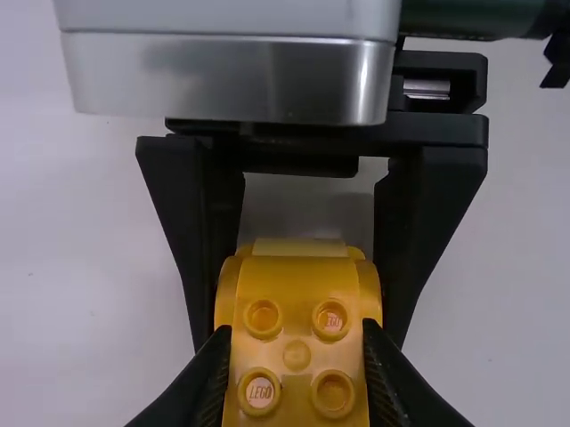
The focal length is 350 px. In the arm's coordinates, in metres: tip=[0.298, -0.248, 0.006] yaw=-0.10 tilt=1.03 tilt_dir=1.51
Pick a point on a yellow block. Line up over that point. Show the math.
Yellow block: pixel (294, 307)
Spot straight below the gripper: (294, 342)
Error right in the picture ~ 0.001 m
Error up in the picture ~ 0.005 m
Picture right, in the arm's axes = (cos(yaw), sin(yaw)) = (cos(-0.10), sin(-0.10)) = (0.995, -0.100)
Picture up, in the arm's axes = (-sin(yaw), cos(yaw)) = (0.100, 0.995)
Move = error right * picture right + error up * picture up = 0.001 * (0.995, -0.100) + 0.005 * (0.100, 0.995) = (0.001, 0.005) m
Goal = tip + move = (0.298, -0.248) + (0.001, 0.005) = (0.299, -0.243) m
Distance to move = sqrt(0.001**2 + 0.005**2) = 0.005 m
Already lined up (within 0.02 m)? 0.005 < 0.02, so yes
